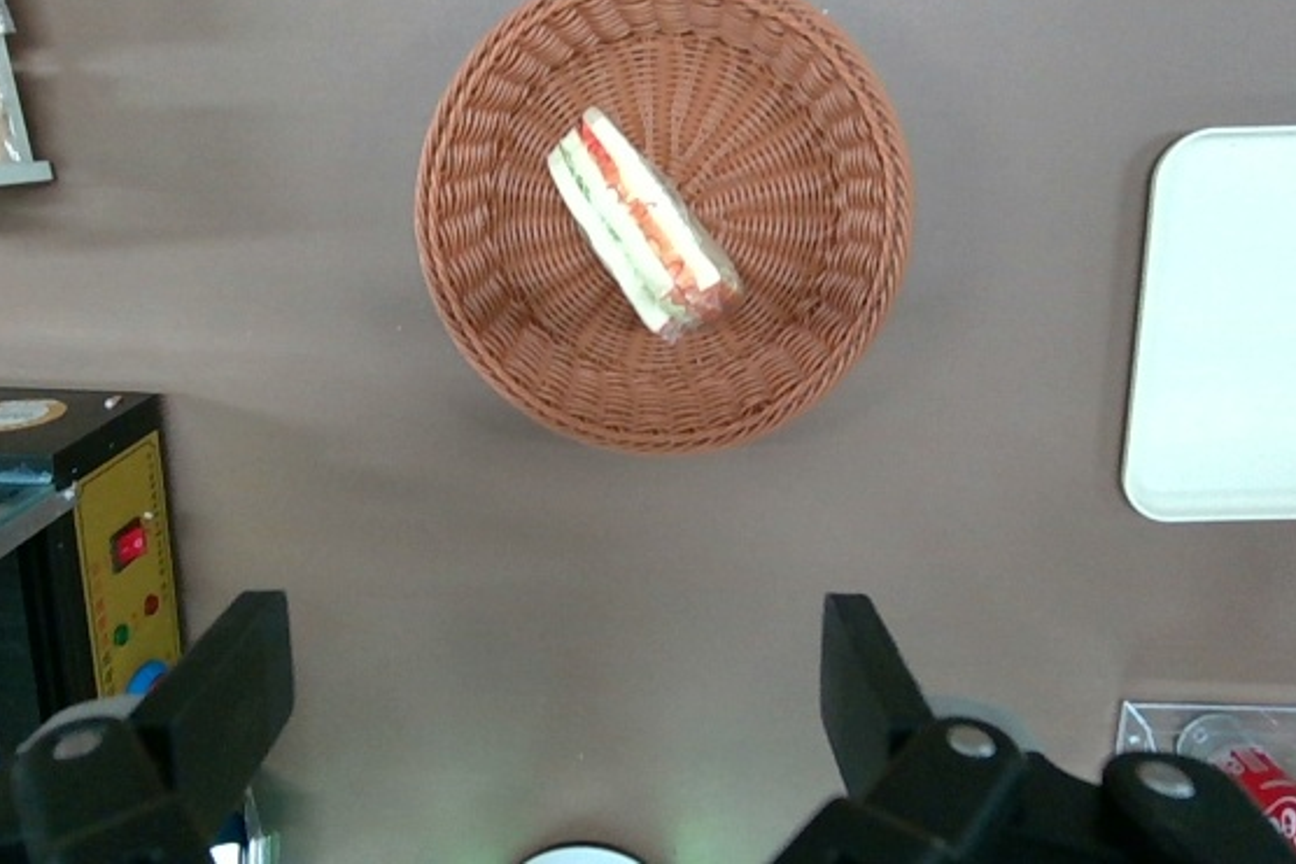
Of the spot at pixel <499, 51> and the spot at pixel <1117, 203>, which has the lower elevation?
The spot at pixel <1117, 203>.
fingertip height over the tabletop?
Approx. 44.3 centimetres.
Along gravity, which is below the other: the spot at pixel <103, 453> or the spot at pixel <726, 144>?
The spot at pixel <726, 144>.
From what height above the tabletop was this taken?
Approx. 59.0 centimetres.
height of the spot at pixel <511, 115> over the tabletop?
Approx. 1.8 centimetres.
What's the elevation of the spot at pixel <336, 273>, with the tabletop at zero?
Approx. 0.0 centimetres.
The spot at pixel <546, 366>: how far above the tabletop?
Approx. 3.0 centimetres.
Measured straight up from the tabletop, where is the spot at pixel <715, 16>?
Approx. 3.4 centimetres.
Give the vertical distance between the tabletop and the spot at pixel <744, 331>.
Approx. 1.5 centimetres.
